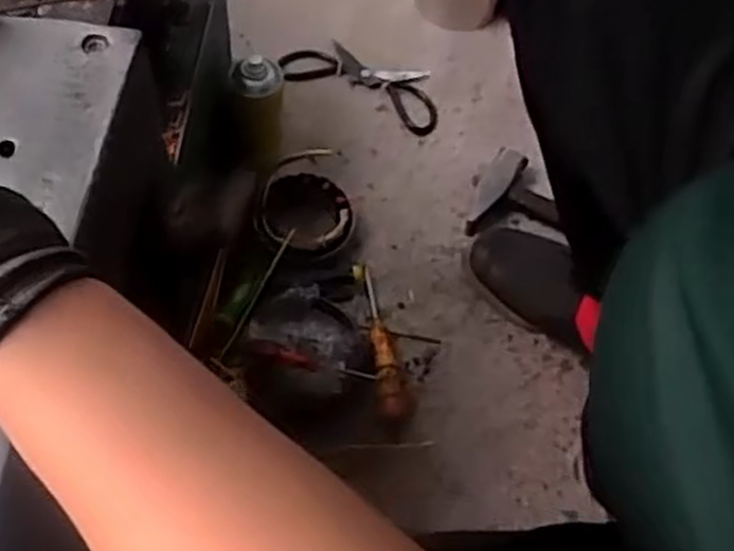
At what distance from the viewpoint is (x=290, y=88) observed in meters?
1.120

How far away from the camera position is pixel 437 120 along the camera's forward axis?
3.650ft

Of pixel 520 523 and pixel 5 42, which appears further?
pixel 520 523

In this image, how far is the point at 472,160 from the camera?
3.572ft

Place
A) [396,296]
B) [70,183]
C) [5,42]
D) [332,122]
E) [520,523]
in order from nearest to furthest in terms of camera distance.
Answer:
1. [70,183]
2. [5,42]
3. [520,523]
4. [396,296]
5. [332,122]

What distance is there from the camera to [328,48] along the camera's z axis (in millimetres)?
1193

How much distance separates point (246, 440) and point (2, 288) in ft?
0.353

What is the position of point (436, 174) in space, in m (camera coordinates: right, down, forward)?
(0.086, -0.127, 1.069)

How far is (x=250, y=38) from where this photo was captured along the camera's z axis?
116.5 cm

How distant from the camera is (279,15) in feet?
3.806

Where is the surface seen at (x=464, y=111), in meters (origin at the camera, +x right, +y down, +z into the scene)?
(0.127, -0.216, 1.127)

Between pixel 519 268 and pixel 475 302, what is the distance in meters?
0.072

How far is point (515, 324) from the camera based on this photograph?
0.977 meters

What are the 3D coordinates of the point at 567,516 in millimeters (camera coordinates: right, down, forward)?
(190, 231, 882)

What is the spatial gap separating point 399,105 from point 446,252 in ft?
0.766

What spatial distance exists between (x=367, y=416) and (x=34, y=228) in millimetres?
598

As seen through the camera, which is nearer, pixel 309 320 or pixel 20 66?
pixel 20 66

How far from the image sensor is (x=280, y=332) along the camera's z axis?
909 mm

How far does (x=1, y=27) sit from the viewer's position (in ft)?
1.844

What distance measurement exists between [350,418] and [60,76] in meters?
0.479

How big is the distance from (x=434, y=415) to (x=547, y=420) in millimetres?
115

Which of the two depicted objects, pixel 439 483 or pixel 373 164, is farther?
pixel 373 164

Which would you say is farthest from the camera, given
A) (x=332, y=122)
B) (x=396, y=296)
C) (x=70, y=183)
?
(x=332, y=122)
